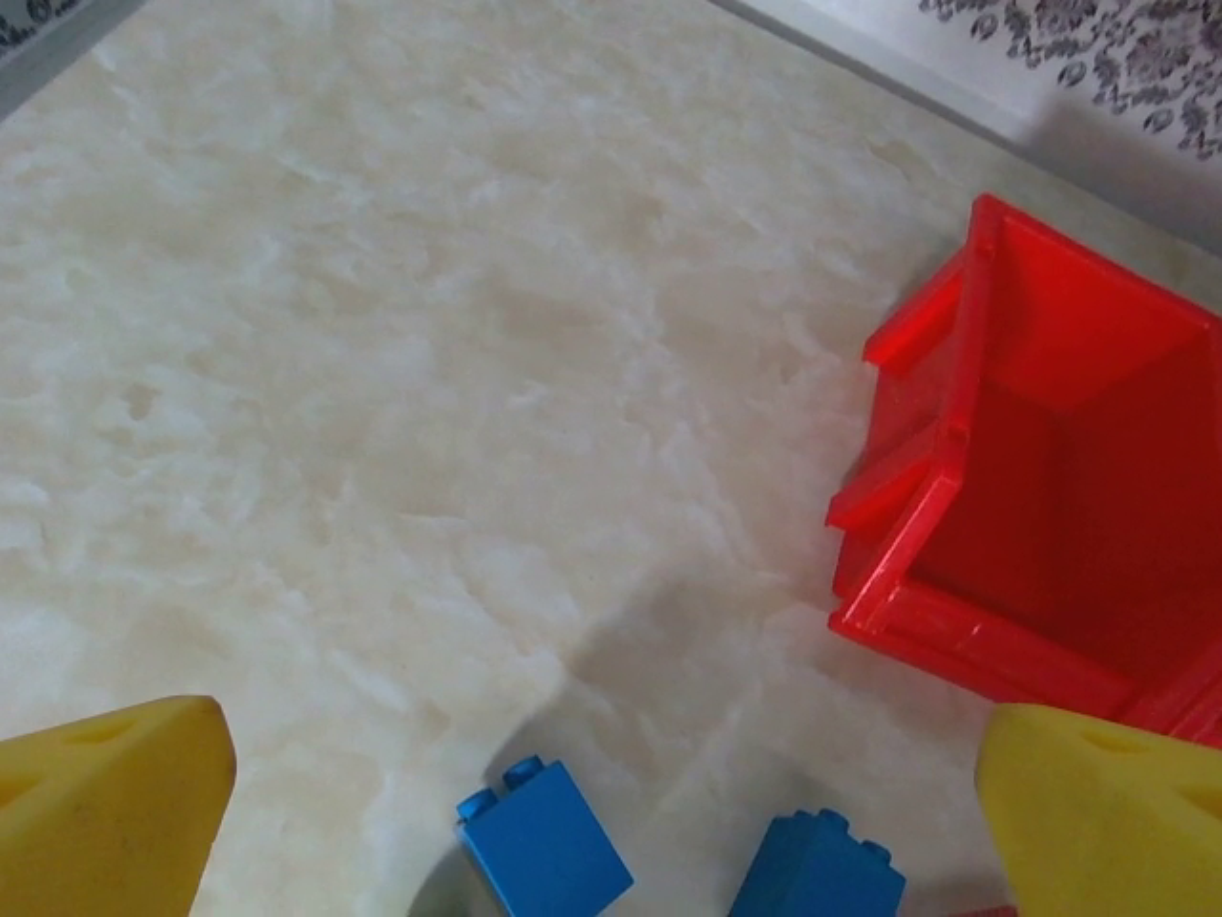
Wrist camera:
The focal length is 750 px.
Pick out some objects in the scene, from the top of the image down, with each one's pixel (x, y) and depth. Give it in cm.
red plastic bin: [1030, 511], 33.6 cm
blue toy block: [541, 849], 20.1 cm
blue toy block: [806, 864], 21.7 cm

